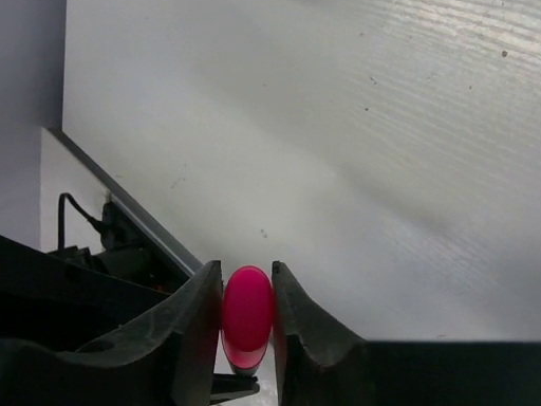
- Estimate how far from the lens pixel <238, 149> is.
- Pixel <238, 149> is at a depth of 36.8 cm.
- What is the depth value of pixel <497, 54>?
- The estimated depth of pixel <497, 54> from the camera is 22.5 cm.
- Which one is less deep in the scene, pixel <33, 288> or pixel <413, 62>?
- Of pixel <33, 288> and pixel <413, 62>, the one in front from the camera's view is pixel <33, 288>.
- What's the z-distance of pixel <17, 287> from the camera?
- Seen from the camera, pixel <17, 287> lies at a depth of 15.0 cm.
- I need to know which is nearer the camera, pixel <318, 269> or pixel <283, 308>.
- Out of pixel <318, 269> and pixel <283, 308>, closest to the camera is pixel <283, 308>.
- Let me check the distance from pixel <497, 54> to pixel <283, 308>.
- Pixel <497, 54> and pixel <283, 308> are 20.2 cm apart.
